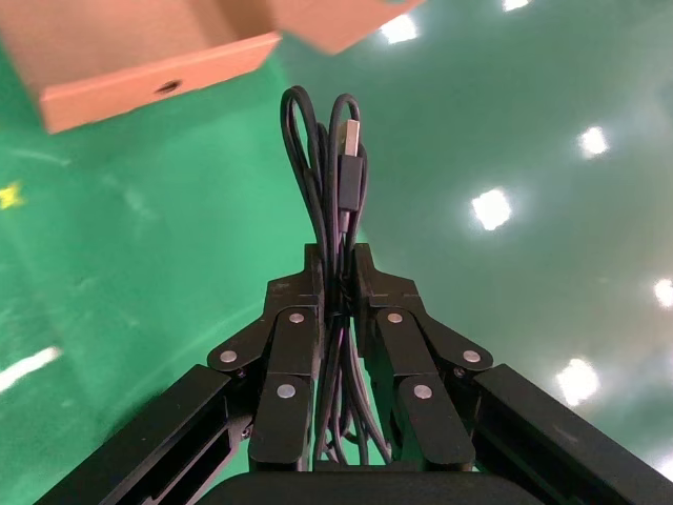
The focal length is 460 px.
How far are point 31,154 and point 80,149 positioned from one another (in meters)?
0.032

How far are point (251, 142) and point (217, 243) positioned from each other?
0.317 feet

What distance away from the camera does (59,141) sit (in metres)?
0.315

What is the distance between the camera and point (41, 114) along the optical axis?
0.312 metres

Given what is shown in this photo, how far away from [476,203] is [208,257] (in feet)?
1.072

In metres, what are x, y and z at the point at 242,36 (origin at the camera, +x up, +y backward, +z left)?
(0.185, -0.390, 0.081)

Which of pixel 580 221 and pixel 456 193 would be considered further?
pixel 580 221

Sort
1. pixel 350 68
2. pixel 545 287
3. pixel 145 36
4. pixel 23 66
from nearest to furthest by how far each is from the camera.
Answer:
pixel 23 66
pixel 145 36
pixel 350 68
pixel 545 287

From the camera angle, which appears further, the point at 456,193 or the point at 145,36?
the point at 456,193

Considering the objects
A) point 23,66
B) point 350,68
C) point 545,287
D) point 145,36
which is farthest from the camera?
point 545,287

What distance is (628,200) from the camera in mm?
730

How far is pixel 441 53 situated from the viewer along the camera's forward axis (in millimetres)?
560

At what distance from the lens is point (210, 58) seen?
0.334m

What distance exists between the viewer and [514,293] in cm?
54.7

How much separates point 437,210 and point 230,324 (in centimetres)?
26.3

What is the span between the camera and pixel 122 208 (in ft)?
1.079

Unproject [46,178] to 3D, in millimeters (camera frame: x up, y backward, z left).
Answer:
(52, -307, 201)

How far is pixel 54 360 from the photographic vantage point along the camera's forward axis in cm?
29.0

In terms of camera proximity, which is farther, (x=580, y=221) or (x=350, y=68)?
(x=580, y=221)

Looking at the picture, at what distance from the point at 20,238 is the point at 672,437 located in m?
0.818

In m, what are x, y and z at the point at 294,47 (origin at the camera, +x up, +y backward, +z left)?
(0.196, -0.440, 0.040)

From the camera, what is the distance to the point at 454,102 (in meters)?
0.557

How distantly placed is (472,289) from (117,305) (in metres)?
0.360
